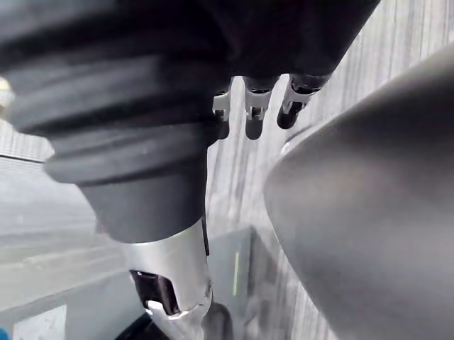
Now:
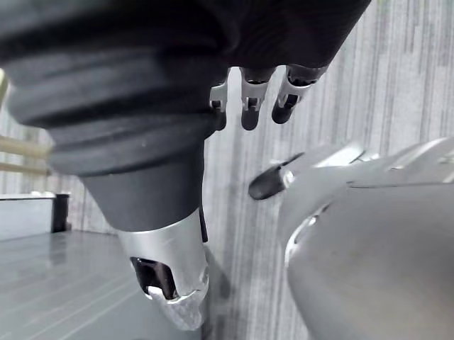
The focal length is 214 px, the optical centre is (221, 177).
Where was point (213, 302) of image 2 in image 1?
[257, 285]
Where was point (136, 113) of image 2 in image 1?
on the gripper
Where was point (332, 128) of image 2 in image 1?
hidden
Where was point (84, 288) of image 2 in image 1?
hidden
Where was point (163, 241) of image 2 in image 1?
moved
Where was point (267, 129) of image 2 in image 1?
[326, 108]
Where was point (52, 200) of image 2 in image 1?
hidden
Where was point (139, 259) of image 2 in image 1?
on the gripper
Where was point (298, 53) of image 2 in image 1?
on the gripper
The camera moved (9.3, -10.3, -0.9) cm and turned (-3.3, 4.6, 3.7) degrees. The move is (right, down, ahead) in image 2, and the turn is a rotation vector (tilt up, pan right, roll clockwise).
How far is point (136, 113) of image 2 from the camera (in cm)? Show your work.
In image 1: it moves with the camera, so can't triangulate
Depth by eye ≈ 4.8 cm
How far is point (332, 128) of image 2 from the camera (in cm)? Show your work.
In image 1: hidden, so can't triangulate
Depth by eye ≈ 55.2 cm
